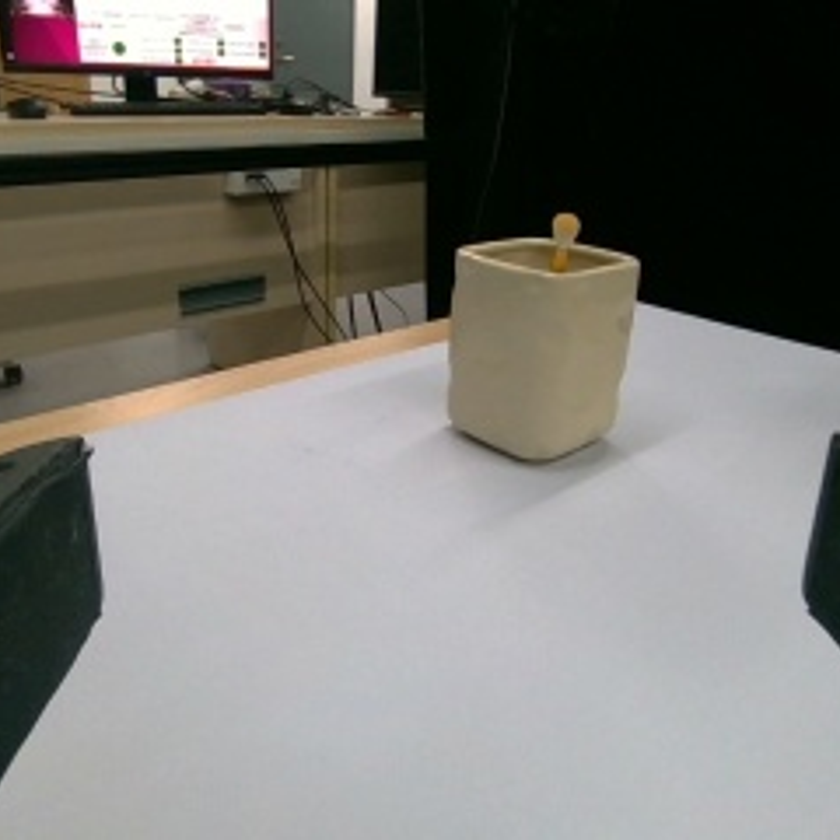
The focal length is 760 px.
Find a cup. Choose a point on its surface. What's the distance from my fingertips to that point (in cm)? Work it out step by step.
Where the fingertips would meet: at (433, 470), depth ~ 11.4 cm
Cup: at (540, 323), depth ~ 38.4 cm
Ahead = object depth - fingertip depth = 38.4 - 11.4 = 27.0 cm
Right of the fingertips ~ 7.7 cm
Down from the fingertips ~ -5.6 cm
Straight-line distance = sqrt(ahead**2 + right**2 + down**2) = sqrt(27.0**2 + 7.7**2 + (-5.6)**2) = 28.6 cm
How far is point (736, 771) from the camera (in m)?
0.233
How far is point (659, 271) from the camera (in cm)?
127.1
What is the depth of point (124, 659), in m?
0.273
